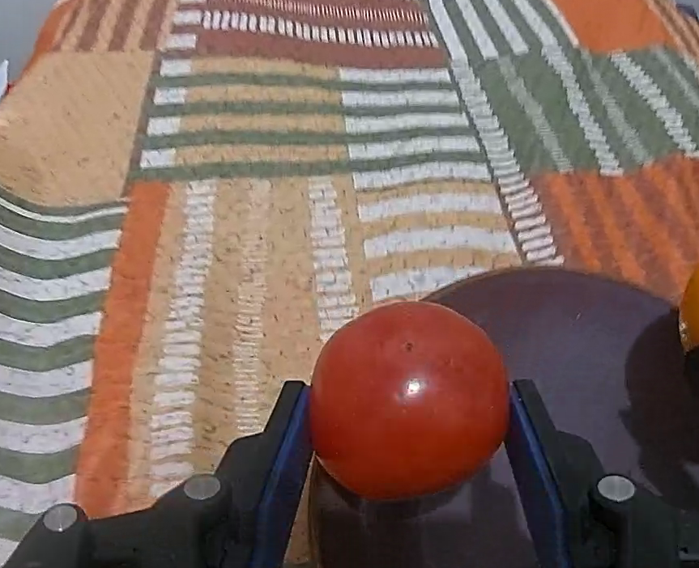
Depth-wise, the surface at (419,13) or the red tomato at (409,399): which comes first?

red tomato at (409,399)

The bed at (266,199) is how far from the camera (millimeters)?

250

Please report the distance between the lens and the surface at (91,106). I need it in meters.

0.26

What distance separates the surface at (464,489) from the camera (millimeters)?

152

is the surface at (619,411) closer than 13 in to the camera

yes

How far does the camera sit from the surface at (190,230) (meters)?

0.23

